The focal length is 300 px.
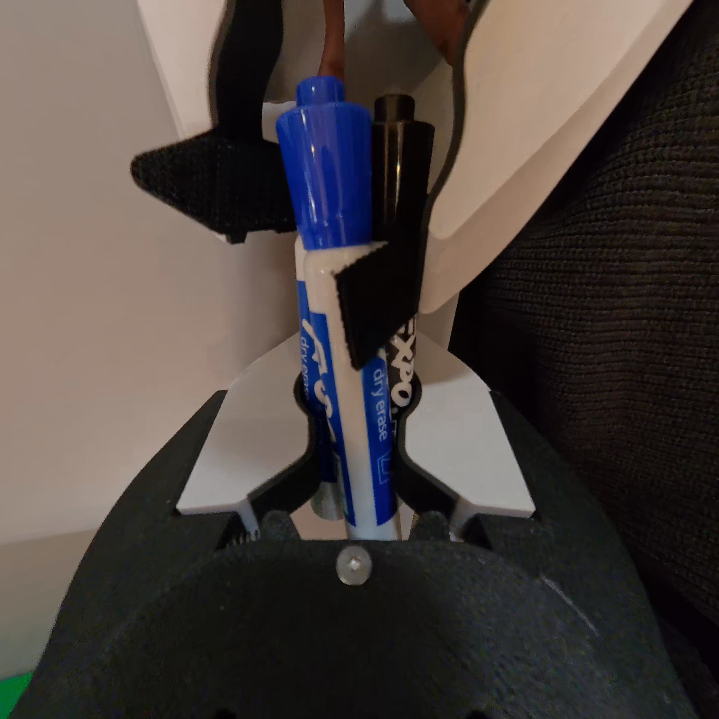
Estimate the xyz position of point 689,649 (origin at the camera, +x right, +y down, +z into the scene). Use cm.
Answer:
(18.7, 16.4, 17.1)

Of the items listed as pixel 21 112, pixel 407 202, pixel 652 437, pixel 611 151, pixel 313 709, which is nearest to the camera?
pixel 313 709

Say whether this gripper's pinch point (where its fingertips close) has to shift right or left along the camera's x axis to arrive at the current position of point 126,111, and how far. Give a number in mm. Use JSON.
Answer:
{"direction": "left", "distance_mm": 87}

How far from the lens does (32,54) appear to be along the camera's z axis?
104 mm

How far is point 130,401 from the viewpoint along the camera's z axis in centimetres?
14.1

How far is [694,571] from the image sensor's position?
15.7cm

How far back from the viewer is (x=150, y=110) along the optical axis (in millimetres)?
116

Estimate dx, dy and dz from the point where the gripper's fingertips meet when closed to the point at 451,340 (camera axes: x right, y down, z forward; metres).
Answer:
(0.065, -0.004, 0.063)

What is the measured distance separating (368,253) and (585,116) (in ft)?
0.127

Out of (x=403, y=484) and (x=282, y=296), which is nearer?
(x=403, y=484)

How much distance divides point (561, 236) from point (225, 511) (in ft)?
0.641

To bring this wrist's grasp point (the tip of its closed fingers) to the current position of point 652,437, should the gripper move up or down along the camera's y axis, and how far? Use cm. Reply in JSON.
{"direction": "down", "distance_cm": 5.4}

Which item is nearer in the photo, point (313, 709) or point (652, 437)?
point (313, 709)

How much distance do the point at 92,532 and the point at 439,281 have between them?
0.203 m

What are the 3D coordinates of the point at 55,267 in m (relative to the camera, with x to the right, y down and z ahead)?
(-0.121, -0.037, 0.121)

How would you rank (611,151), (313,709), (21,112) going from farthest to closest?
(611,151), (21,112), (313,709)

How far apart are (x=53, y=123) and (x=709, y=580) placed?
35.3 cm

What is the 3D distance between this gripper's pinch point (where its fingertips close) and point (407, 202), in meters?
0.082

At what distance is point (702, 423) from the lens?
0.518 feet

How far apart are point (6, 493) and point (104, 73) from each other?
0.180 m

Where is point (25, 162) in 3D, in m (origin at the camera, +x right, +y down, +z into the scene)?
(-0.122, -0.072, 0.110)

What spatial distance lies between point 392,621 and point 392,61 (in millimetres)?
193

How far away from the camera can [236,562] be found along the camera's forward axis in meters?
0.050

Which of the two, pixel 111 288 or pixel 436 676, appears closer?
pixel 436 676

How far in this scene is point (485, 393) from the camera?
3.65 inches

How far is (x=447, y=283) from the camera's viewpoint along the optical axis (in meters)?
0.065

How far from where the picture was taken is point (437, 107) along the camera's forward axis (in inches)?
5.67
